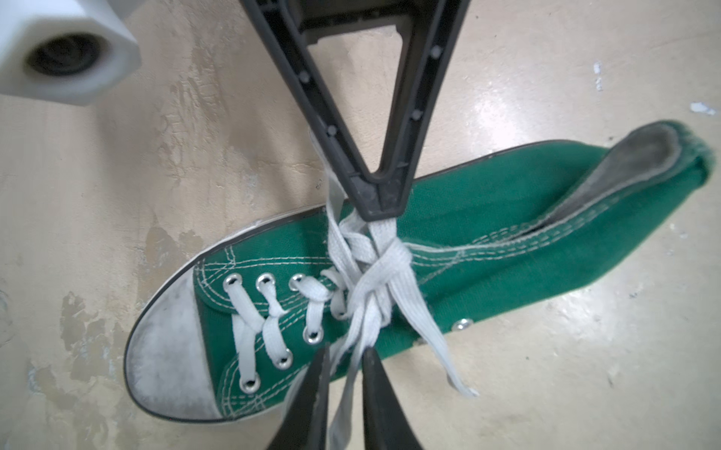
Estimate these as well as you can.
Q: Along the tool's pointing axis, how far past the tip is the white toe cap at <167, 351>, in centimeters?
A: ~2.2 centimeters
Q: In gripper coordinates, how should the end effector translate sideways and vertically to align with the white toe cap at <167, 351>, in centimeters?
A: 8.7 centimeters to the left, 2.3 centimeters down
